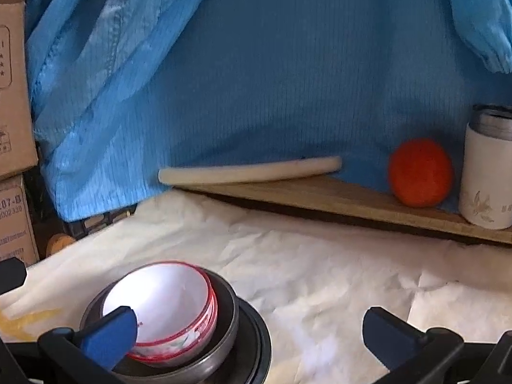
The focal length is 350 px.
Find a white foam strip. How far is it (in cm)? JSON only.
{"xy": [250, 174], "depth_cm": 43.1}
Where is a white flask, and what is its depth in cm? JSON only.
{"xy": [493, 167], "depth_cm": 25.4}
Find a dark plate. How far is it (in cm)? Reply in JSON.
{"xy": [257, 363], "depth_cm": 24.0}
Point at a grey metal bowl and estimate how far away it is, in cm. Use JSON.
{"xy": [220, 357], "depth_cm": 22.5}
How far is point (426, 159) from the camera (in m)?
0.309
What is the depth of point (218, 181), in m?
0.446
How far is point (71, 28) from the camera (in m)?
0.319
